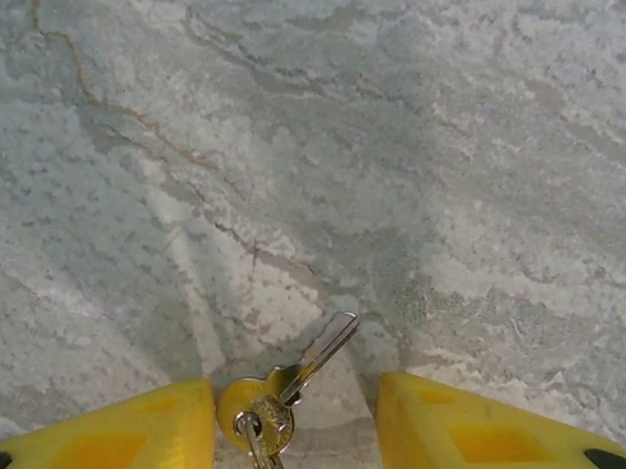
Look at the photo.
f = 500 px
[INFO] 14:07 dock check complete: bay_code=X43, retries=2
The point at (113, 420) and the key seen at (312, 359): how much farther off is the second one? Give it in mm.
21 mm
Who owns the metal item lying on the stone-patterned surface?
Can't tell from the photo.
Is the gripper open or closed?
The gripper is open.
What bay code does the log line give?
The log line gives the bay code X43.
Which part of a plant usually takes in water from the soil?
The roots usually take in water from the soil.
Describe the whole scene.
A grey, stone-patterned surface with darker veins and a thin brownish line fills most of the view. Near the bottom, metal keys in silver and brassy tones lie between two yellow gripper fingers.
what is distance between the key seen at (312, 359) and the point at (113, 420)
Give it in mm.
37 mm
